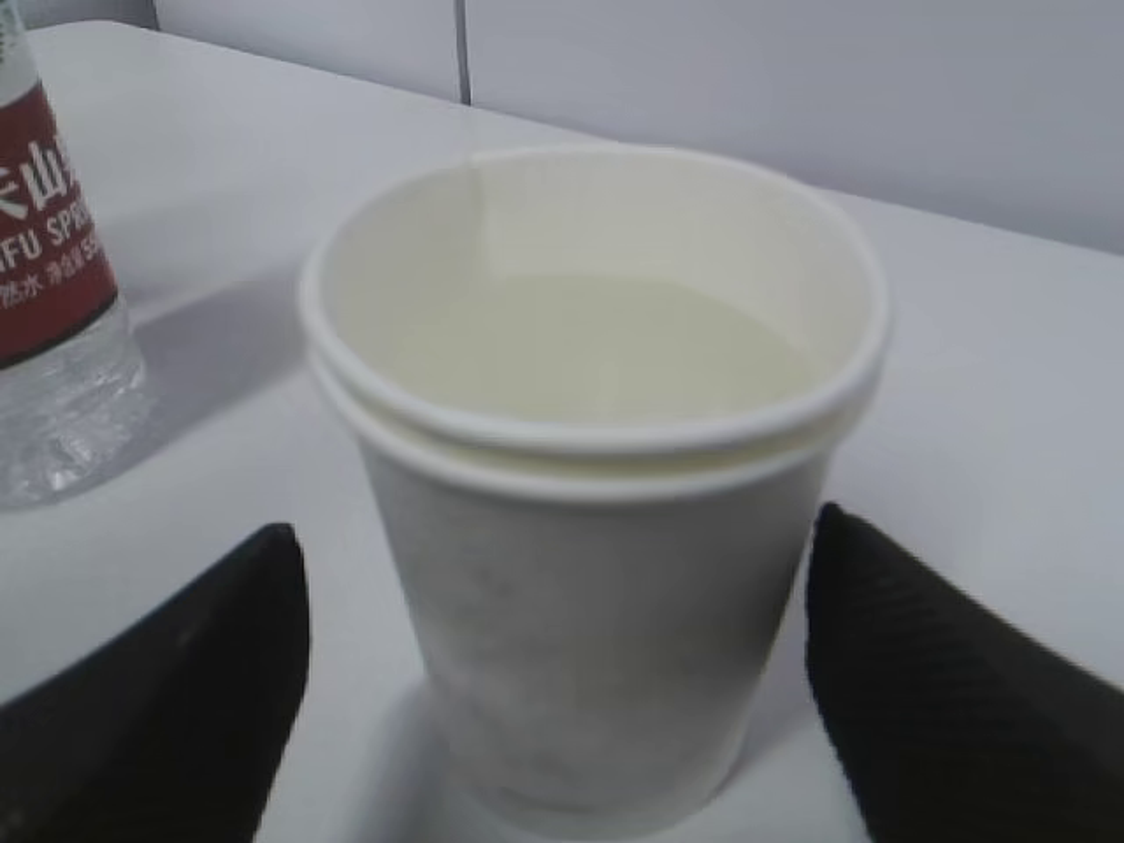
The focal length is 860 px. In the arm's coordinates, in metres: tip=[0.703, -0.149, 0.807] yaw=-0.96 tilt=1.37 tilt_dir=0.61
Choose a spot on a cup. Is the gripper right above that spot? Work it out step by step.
Cup: pixel (598, 492)
Where the gripper would land: (554, 751)
Gap right in the image ≈ 0.003 m
Gap up in the image ≈ -0.022 m (measured parallel to the ground, though from here the point appears above the landing spot)
Image right, in the arm's axes = (cos(yaw), sin(yaw)) = (cos(-0.96), sin(-0.96)) = (0.574, -0.819)
Image up, in the arm's axes = (-sin(yaw), cos(yaw)) = (0.819, 0.574)
Move = gap right · image right + gap up · image up = 0.003 · (0.574, -0.819) + (-0.022) · (0.819, 0.574) = (-0.016, -0.015) m
New position = tip + move = (0.703, -0.149) + (-0.016, -0.015) = (0.687, -0.164) m
Length of the move = √((-0.016)² + (-0.015)²) = 0.022 m
Lined up (within 0.02 m)? 0.022 ≥ 0.02, so no
